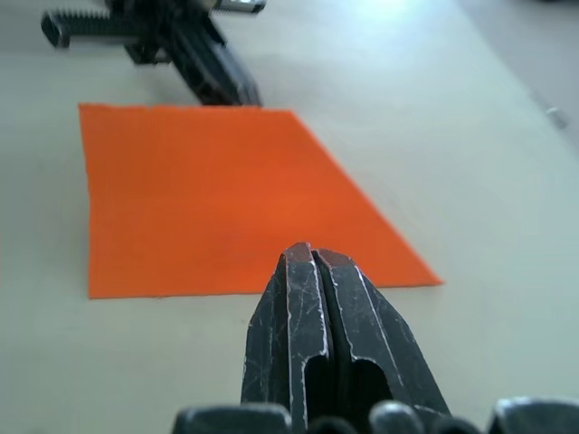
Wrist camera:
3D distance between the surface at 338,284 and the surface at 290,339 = 1.6 cm.
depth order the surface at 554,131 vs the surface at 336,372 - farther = The surface at 554,131.
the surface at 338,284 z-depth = 7.2 cm.
